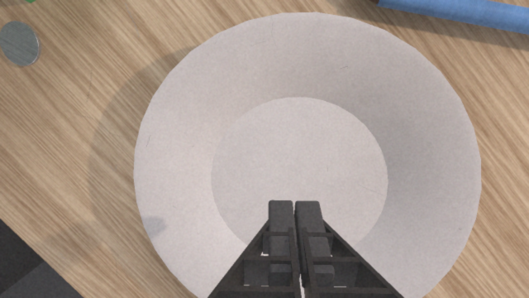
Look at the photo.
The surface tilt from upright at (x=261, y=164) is 90°.
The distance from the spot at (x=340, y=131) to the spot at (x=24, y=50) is 15.5 centimeters.
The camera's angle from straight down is 17°.
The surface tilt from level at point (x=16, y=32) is 0°.
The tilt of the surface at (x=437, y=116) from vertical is 70°.
